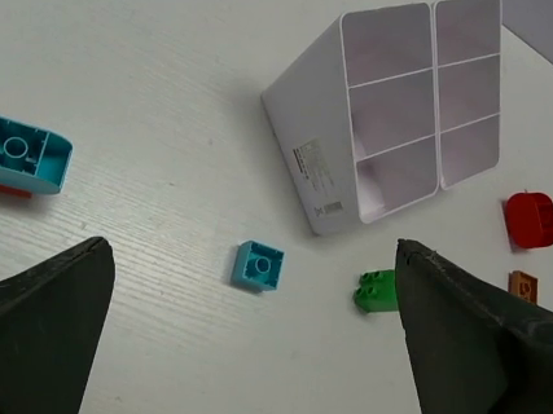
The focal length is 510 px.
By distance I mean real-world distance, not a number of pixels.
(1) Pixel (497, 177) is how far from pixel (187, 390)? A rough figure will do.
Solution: Roughly 43 centimeters
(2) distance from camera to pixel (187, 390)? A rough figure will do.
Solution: Roughly 38 centimeters
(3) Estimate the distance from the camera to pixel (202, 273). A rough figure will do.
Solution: Roughly 40 centimeters
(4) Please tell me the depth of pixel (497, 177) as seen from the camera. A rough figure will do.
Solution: Roughly 60 centimeters
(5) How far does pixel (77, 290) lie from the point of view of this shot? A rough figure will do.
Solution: Roughly 12 centimeters
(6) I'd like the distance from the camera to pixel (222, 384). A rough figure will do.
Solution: Roughly 39 centimeters
